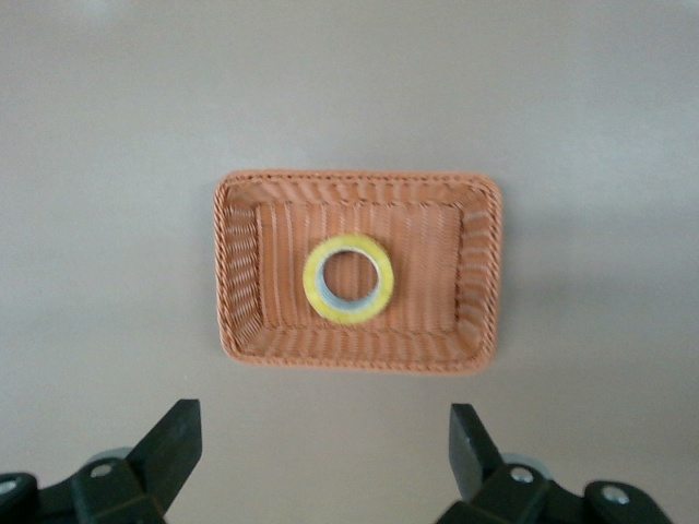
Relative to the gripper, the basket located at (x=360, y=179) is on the right.
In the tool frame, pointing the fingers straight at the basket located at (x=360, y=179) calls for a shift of 1.9 centimeters right and 13.5 centimeters up.
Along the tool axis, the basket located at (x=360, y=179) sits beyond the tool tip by 35.1 centimeters.
